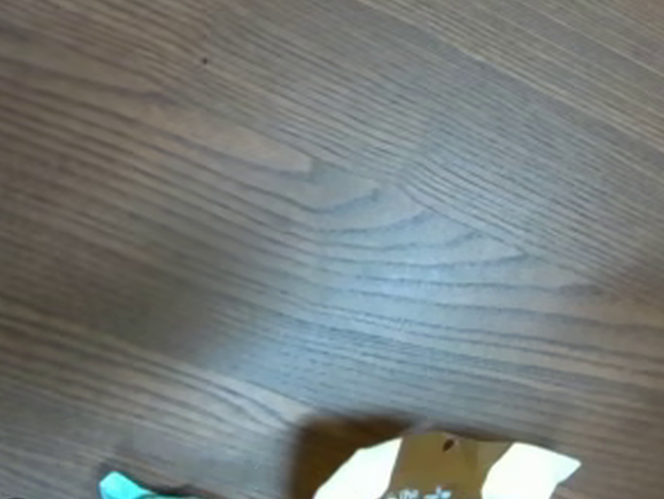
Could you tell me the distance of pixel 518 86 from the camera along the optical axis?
42.3 centimetres

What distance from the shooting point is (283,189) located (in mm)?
402

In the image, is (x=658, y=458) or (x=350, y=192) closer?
(x=350, y=192)

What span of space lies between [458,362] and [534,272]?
69 millimetres

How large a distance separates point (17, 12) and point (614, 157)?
327mm

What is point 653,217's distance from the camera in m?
0.44

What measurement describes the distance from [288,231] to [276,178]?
2.8cm

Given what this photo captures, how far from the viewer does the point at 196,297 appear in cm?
39.5

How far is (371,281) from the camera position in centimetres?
40.9

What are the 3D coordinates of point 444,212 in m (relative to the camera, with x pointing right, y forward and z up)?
(0.064, 0.415, 0.020)

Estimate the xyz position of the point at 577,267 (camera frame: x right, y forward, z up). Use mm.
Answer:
(146, 427, -11)

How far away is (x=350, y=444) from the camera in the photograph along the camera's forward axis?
16.01 inches

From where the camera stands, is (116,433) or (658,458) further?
(658,458)

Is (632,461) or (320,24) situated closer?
(320,24)

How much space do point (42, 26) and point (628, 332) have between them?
358 mm

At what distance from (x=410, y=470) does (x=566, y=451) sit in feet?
0.36

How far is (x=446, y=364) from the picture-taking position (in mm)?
415

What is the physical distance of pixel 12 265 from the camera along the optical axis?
38.3cm

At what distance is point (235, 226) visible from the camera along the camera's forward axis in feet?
1.31

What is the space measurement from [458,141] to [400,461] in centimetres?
17.7

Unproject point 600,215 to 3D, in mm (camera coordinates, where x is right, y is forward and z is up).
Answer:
(161, 430, 21)
